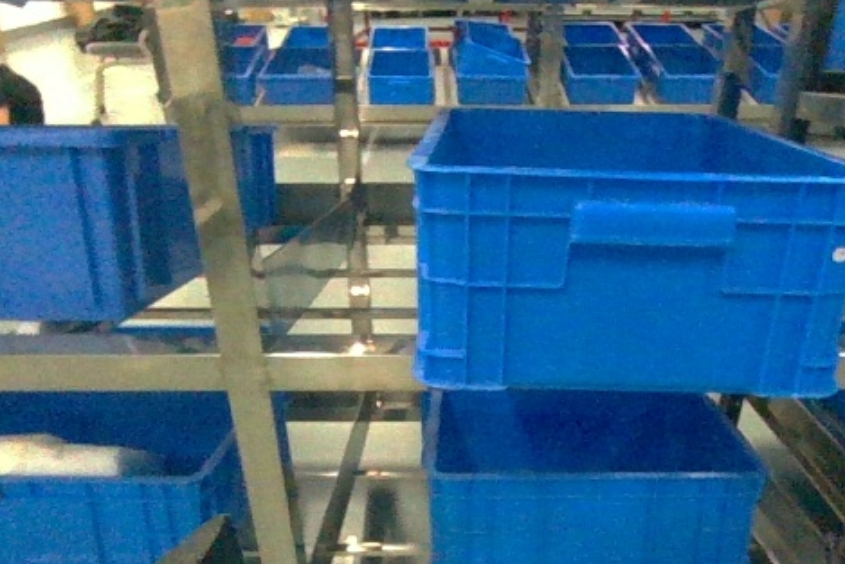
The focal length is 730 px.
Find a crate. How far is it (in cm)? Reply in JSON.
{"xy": [692, 233], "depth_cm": 46.2}
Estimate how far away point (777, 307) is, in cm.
50.1
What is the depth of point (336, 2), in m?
1.11
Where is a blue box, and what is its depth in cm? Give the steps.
Position in the image: (561, 487)
Edge pixels: (431, 489), (761, 489)
Size in pixels = 761 - 431 = 330 px
Real size ≈ 40.1 cm
Depth = focal length · real size / size in pixels = 730 · 40.1 / 330 = 88.7 cm
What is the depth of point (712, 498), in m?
0.89
